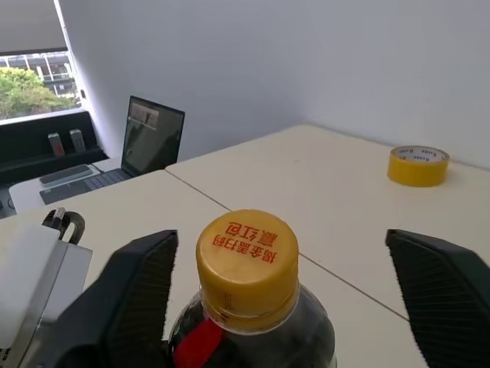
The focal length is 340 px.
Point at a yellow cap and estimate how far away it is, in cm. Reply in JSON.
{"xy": [246, 251], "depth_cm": 9.0}
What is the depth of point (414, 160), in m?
0.523
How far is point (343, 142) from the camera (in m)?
0.709
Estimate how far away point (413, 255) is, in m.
0.089
